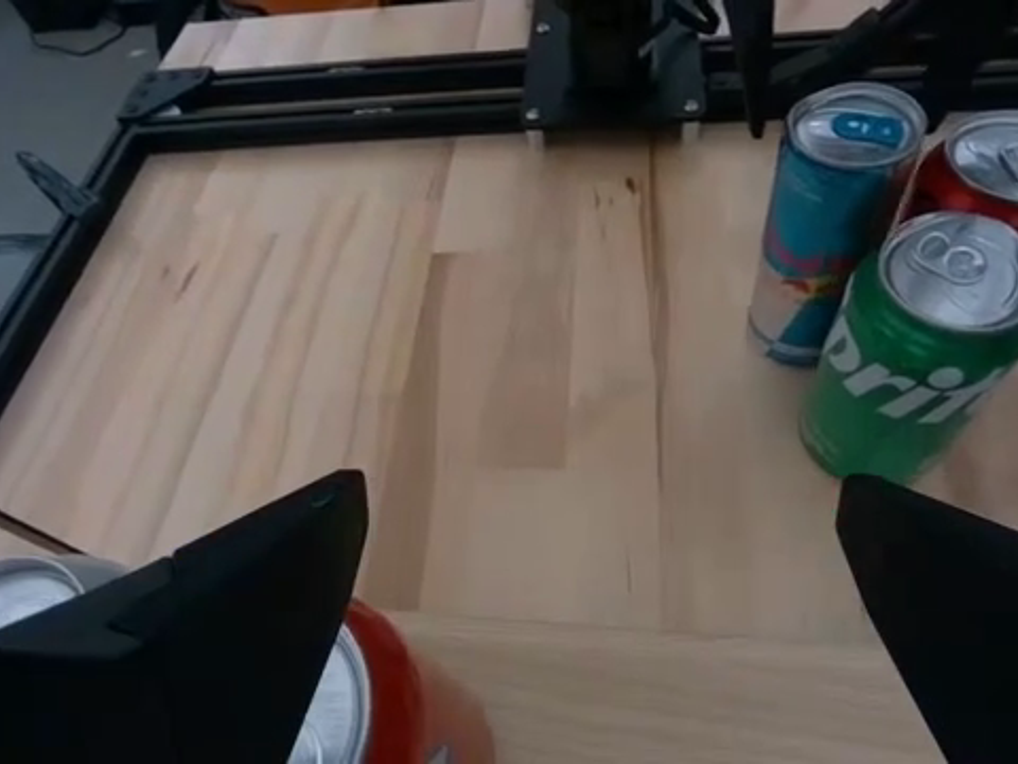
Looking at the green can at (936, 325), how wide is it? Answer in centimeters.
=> 6.0 cm
